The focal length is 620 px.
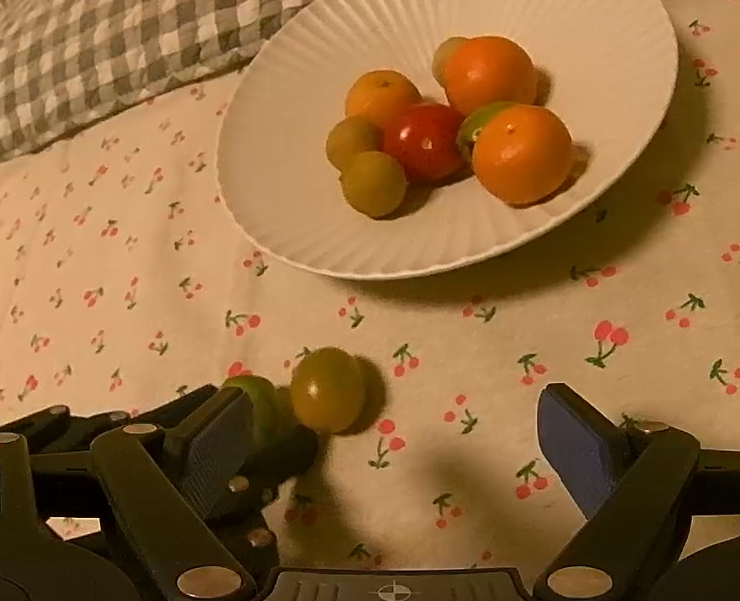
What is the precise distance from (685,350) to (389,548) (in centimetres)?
12.1

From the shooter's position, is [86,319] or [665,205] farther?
[86,319]

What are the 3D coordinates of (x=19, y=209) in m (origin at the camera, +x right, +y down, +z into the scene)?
(-0.268, -0.064, 0.428)

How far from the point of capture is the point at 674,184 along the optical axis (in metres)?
0.23

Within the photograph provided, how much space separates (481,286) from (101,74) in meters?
0.33

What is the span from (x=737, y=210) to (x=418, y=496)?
15.9 cm

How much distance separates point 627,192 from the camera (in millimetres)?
235

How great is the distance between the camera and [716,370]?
188mm

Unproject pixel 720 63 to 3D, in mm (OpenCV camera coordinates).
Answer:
(163, -108, 247)

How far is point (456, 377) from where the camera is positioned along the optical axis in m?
0.23

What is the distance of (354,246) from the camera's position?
238 mm

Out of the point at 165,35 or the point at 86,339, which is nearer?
the point at 86,339

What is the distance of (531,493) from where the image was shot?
19.5 centimetres

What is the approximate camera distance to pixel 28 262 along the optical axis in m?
0.39

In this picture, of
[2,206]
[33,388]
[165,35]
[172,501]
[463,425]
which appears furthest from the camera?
[2,206]

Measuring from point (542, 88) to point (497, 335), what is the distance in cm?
12.0

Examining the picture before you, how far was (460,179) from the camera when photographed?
260 mm

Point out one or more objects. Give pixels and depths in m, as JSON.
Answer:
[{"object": "olive fruit", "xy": [328, 389], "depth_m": 0.228}, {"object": "plate", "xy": [532, 0], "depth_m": 0.279}]
